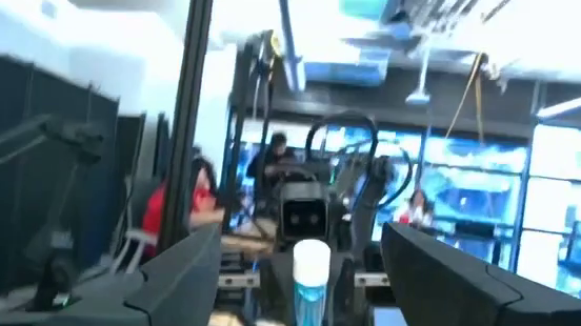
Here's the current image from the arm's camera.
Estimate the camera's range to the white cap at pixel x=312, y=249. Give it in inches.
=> 8.4
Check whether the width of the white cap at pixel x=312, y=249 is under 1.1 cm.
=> nope
